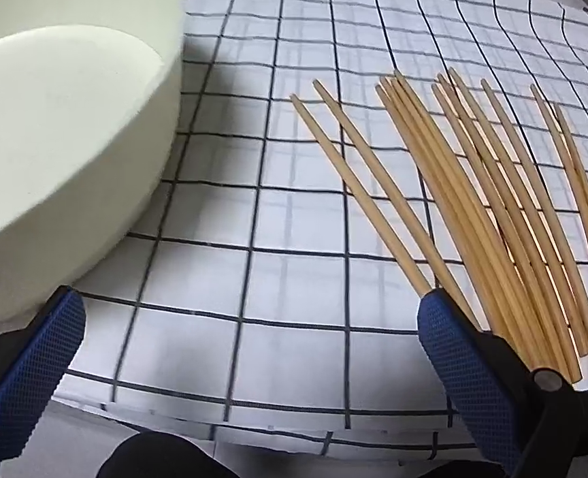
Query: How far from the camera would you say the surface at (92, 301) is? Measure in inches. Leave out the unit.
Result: 6.9
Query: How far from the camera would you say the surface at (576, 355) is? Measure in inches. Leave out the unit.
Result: 7.0
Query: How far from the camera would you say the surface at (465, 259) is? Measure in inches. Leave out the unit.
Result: 8.1
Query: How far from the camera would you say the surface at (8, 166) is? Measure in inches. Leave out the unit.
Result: 7.4
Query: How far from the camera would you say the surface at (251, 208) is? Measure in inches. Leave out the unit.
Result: 8.5
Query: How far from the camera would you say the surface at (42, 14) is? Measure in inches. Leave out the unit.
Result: 10.1
